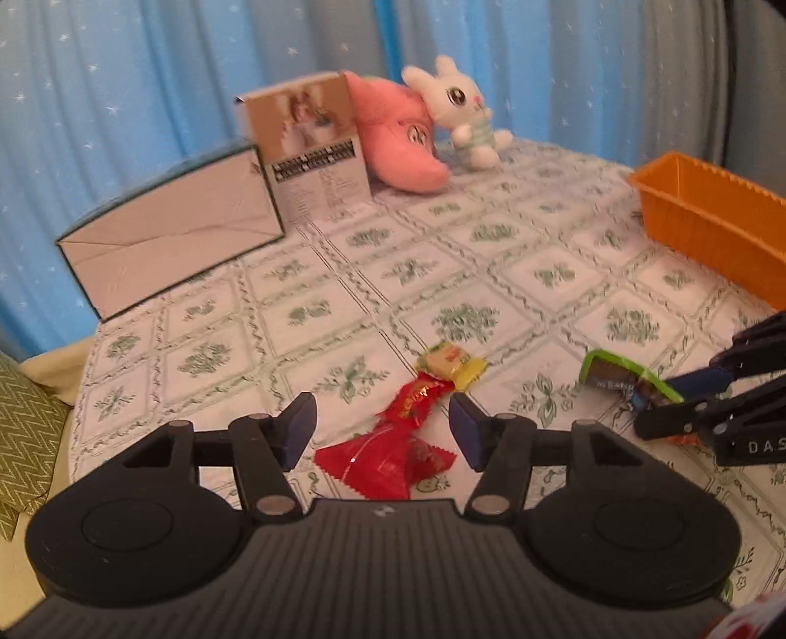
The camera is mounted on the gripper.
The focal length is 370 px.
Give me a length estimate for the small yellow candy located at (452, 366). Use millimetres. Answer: roughly 38 millimetres
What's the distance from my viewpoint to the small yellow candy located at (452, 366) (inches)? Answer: roughly 9.2 inches
